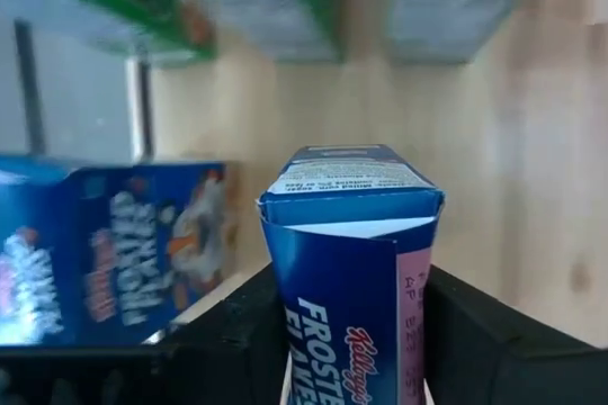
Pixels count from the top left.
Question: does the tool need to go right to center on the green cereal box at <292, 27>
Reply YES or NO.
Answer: NO

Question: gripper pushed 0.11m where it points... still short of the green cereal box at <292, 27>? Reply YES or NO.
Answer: NO

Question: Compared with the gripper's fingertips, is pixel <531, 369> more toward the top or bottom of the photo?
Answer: Pixel <531, 369> is nearer the bottom of the photo than the gripper's fingertips.

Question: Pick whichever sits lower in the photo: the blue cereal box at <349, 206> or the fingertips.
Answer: In the photo, the fingertips appear lower than the blue cereal box at <349, 206>.

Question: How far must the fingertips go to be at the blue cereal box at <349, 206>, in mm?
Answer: I'd put it at 42mm.

